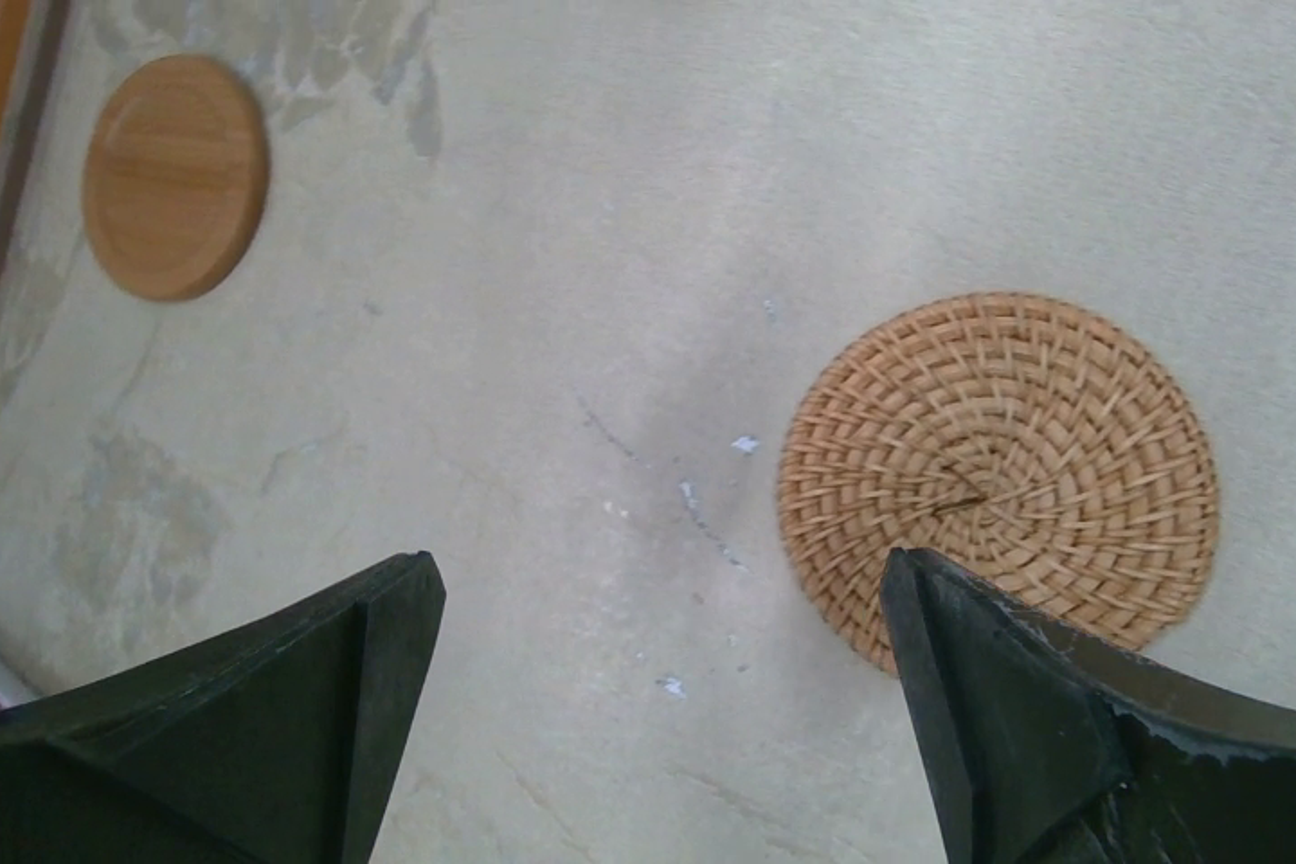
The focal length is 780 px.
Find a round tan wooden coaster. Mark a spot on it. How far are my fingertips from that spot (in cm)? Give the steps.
Where the fingertips would meet: pixel (663, 570), depth: about 14.8 cm
Round tan wooden coaster: pixel (175, 166), depth: about 28.0 cm
Forward = object depth - fingertip depth = 28.0 - 14.8 = 13.2 cm
Right of the fingertips: about -18.6 cm
Down from the fingertips: about -12.5 cm
Distance = sqrt(forward^2 + right^2 + down^2) = sqrt(13.2^2 + (-18.6)^2 + (-12.5)^2) = 26.0 cm
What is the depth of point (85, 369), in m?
0.304
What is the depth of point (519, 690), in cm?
23.4
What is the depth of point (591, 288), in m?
0.228
